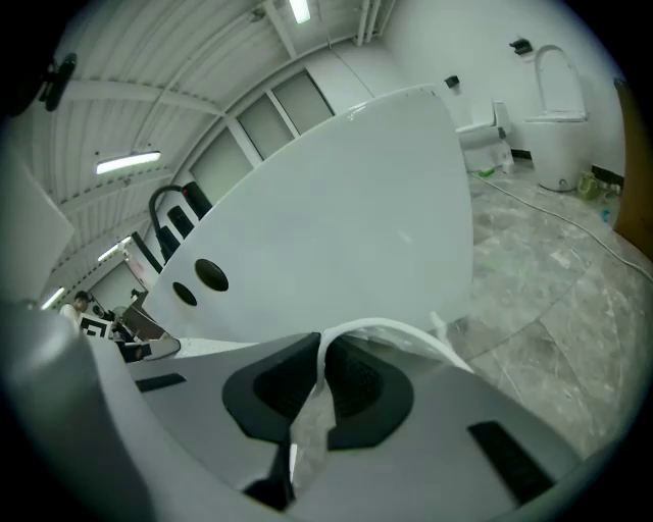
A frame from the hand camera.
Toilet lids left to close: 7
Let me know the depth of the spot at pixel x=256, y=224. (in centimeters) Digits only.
26.2

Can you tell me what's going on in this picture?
A wide-angle view from a gripper shows a large glossy white panel with two dark holes in front of it, with toilets on a grey marbled floor to the right and a person in the background on the left.

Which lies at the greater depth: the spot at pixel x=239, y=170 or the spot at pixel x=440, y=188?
spot at pixel x=239, y=170

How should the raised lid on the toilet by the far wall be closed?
Lower it slowly and gently

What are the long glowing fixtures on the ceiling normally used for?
Lighting the room

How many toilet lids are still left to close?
7 lids

